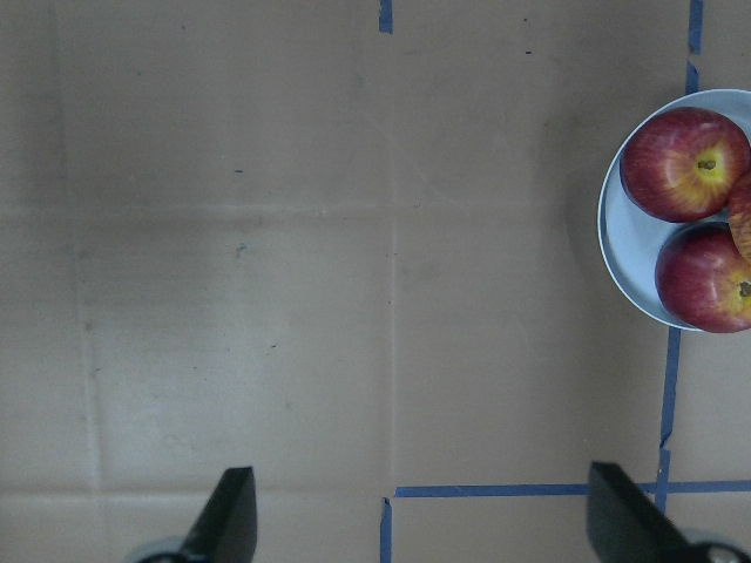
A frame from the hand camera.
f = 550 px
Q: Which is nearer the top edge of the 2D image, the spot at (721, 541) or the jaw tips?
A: the jaw tips
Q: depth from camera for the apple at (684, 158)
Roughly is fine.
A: roughly 35 centimeters
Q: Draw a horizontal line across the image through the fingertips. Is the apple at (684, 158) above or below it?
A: above
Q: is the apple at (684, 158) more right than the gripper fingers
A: yes
